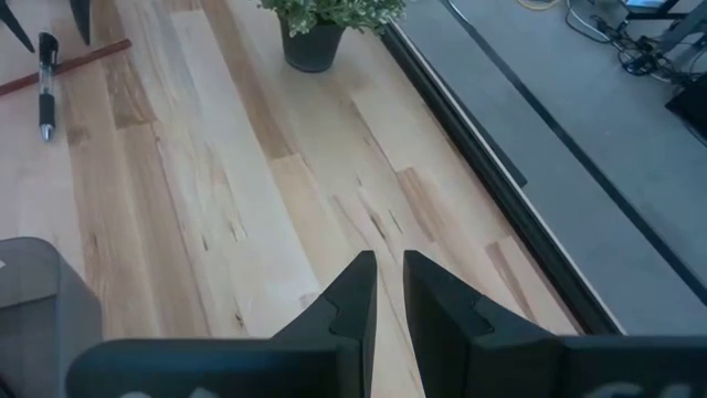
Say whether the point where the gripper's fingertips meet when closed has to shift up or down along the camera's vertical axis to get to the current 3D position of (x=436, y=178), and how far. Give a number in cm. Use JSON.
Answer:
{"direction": "up", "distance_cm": 4.3}

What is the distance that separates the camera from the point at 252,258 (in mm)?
327

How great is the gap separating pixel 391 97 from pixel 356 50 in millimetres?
97

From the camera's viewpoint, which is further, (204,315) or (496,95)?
(496,95)

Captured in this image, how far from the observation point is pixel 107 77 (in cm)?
39.8

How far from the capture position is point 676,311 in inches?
54.94

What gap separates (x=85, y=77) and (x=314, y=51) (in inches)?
10.11

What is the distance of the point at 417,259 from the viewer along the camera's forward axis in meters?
0.10

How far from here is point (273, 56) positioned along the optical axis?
46.7 centimetres

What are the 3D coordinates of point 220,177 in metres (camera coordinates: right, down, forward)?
(-0.136, -0.023, 0.363)

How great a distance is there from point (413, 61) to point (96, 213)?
0.42m

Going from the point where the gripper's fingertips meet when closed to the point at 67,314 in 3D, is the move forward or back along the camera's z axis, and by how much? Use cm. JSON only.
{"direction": "forward", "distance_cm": 10.8}

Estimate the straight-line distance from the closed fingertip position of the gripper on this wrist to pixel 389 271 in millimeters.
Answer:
244

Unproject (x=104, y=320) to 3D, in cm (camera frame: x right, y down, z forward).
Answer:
(-19.7, 9.4, 27.9)

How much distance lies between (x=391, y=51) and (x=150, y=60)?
0.31 meters

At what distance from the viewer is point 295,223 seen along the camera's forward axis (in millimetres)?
353

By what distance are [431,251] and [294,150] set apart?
0.18 meters

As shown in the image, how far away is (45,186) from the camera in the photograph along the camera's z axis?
0.32m

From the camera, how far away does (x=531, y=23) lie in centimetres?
234.1

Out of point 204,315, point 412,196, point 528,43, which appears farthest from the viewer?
point 528,43

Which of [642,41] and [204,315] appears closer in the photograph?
[204,315]

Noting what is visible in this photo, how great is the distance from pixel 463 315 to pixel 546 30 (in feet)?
9.22

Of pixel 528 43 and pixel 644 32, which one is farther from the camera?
pixel 644 32

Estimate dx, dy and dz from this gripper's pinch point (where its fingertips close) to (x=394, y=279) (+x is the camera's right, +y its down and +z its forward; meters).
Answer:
(0.028, 0.057, 0.234)

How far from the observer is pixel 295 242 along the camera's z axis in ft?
1.12

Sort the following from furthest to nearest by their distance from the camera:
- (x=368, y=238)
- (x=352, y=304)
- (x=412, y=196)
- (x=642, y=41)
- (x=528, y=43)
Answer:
(x=642, y=41) → (x=528, y=43) → (x=412, y=196) → (x=368, y=238) → (x=352, y=304)

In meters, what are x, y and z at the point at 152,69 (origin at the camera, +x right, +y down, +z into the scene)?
(-0.237, -0.153, 0.417)
